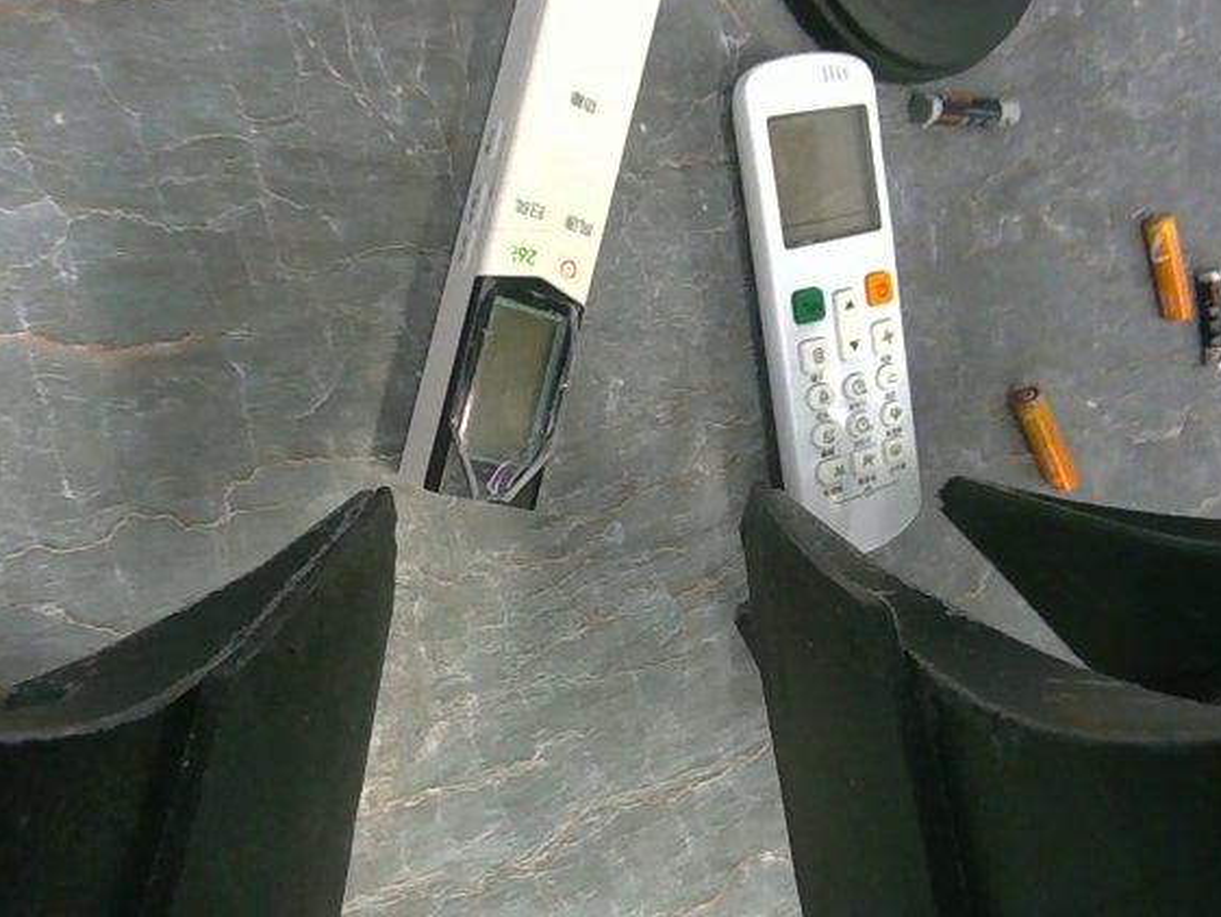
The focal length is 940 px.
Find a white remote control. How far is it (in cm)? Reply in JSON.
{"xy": [809, 144], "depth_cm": 25.9}
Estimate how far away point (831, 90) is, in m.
0.261
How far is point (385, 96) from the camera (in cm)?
22.4
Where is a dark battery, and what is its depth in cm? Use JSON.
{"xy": [1211, 277], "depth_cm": 37.9}
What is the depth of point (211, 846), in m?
0.073
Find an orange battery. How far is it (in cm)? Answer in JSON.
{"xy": [1161, 222], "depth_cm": 35.9}
